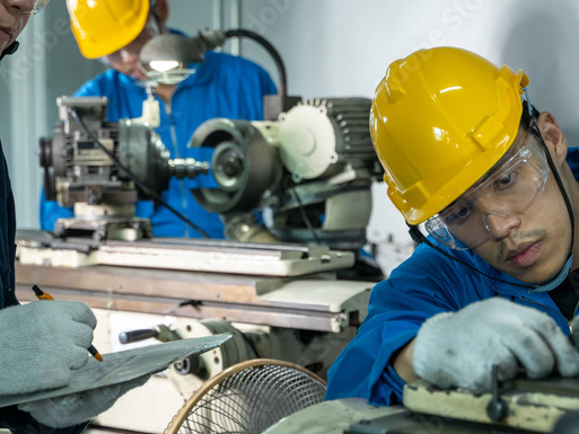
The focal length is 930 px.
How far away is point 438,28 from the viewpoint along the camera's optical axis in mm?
3402

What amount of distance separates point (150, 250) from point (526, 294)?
1227 mm

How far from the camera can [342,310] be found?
203 centimetres

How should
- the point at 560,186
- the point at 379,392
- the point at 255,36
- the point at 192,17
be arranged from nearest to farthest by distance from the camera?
the point at 379,392
the point at 560,186
the point at 255,36
the point at 192,17

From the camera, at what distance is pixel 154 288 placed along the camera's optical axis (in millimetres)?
2366

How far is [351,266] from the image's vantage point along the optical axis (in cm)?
248

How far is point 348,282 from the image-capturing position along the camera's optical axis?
7.33ft

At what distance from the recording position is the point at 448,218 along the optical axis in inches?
58.1

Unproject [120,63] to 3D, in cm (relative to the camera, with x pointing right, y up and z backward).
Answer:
(-62, 57, -350)

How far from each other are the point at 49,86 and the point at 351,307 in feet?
11.7

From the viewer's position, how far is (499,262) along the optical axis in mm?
1496

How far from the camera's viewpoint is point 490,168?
142 cm

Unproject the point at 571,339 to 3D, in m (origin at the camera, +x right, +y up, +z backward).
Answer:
(0.31, -0.14, -1.01)

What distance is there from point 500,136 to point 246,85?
2.38 m

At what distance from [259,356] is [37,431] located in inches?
23.9

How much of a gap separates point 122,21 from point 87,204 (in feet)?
3.13

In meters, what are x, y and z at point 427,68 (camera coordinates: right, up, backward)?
(0.22, 0.24, -1.47)

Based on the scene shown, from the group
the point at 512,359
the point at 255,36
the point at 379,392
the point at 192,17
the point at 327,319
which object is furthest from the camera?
the point at 192,17

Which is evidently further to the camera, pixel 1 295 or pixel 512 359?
pixel 1 295

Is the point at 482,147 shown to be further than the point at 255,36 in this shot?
No

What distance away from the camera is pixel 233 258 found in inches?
90.7

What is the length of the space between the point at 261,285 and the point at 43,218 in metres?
1.65

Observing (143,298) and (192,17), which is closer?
(143,298)
